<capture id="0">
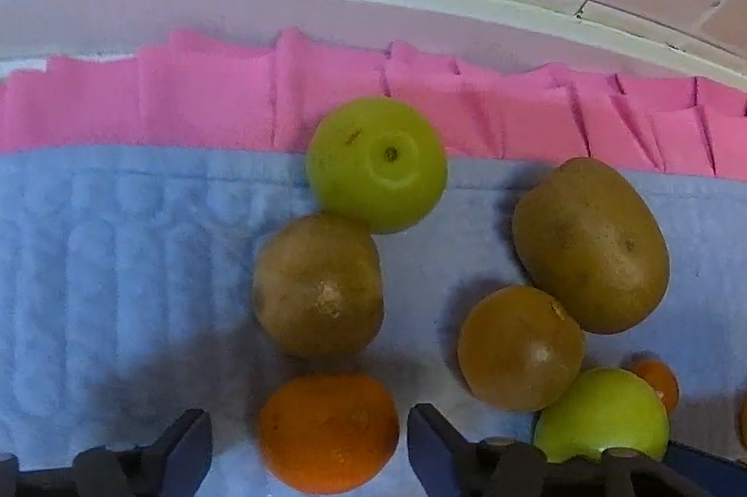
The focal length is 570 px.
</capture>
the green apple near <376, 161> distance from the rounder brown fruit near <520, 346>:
7.2 cm
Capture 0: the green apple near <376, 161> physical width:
4.4 cm
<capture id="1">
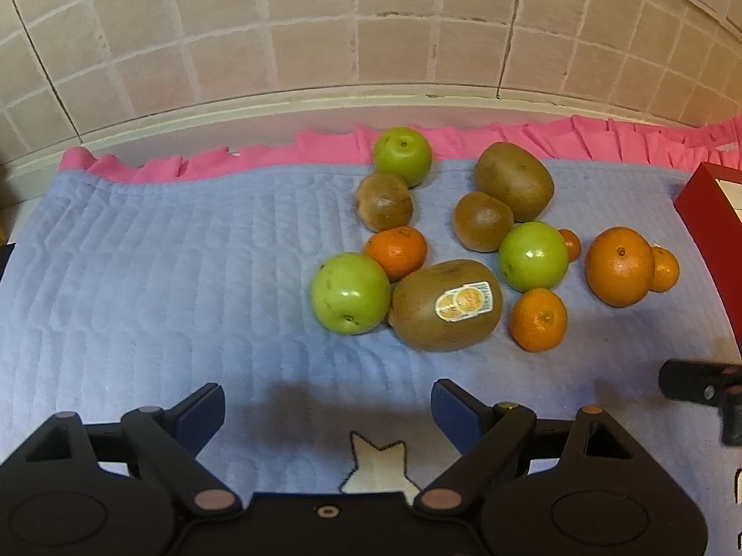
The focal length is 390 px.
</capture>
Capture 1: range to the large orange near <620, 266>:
20.3 cm
